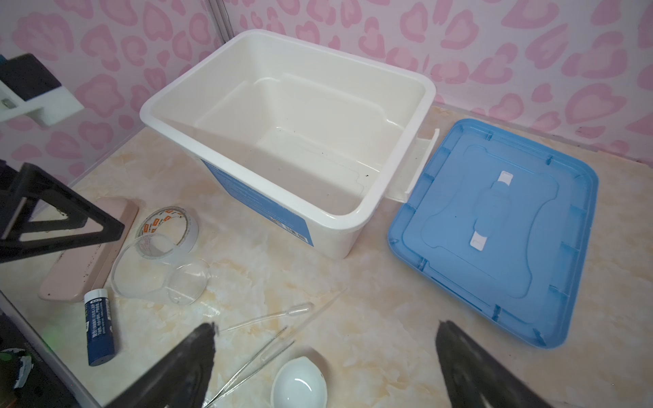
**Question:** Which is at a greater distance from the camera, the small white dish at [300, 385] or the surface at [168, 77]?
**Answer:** the surface at [168, 77]

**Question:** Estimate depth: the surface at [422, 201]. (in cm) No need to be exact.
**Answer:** 39 centimeters

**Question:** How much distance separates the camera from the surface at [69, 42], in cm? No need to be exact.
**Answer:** 45 centimeters

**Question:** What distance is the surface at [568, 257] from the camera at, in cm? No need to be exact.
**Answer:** 33 centimeters

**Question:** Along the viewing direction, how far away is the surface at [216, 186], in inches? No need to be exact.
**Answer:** 17 inches

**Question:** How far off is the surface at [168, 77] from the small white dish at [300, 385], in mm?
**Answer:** 754 millimeters

